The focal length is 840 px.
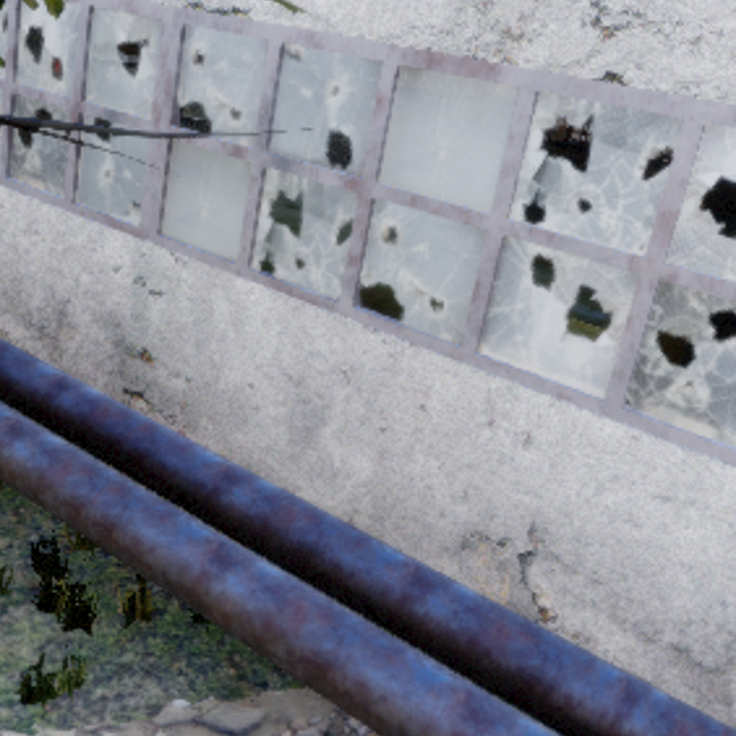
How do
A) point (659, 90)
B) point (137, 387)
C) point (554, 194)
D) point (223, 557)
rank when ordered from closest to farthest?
point (659, 90) < point (223, 557) < point (137, 387) < point (554, 194)

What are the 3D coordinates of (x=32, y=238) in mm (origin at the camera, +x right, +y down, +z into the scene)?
(-4145, -1621, 10212)

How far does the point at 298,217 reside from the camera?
391 inches

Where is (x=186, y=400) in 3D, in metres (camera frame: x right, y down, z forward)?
(-2.00, 0.33, 9.25)

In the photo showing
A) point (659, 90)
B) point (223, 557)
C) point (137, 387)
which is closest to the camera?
point (659, 90)

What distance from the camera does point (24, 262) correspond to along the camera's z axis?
10389mm

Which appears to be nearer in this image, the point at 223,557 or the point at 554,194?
the point at 223,557

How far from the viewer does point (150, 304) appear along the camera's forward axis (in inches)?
365

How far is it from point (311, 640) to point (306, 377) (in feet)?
9.66

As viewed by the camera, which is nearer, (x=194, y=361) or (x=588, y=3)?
(x=588, y=3)

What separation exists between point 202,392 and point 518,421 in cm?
366

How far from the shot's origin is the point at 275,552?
722cm

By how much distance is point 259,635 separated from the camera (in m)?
6.12

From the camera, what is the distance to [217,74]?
32.6 feet

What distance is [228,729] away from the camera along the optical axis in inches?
260

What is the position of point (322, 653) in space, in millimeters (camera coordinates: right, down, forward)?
(-313, 1929, 5870)

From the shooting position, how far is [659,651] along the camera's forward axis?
6830 mm

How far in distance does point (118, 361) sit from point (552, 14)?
6165 millimetres

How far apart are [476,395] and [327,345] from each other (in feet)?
5.25

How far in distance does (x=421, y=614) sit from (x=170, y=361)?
167 inches

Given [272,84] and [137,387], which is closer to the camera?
[272,84]

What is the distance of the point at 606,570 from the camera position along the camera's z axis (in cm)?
693

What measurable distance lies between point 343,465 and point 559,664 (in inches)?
114
